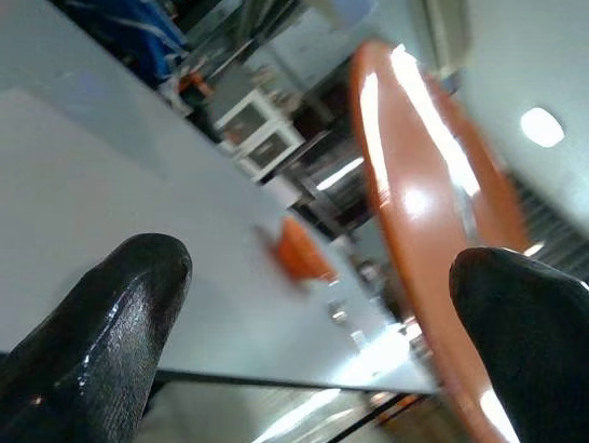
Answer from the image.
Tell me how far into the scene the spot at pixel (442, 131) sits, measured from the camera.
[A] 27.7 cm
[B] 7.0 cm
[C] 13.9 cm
A

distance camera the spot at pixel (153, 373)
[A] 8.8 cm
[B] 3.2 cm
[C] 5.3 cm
A

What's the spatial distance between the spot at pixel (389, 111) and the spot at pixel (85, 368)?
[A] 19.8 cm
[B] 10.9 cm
A

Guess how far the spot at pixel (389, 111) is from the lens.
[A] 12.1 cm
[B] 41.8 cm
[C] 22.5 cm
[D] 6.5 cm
C

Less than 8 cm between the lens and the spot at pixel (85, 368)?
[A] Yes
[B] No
A

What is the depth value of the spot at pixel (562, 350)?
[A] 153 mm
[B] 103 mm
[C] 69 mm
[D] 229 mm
C

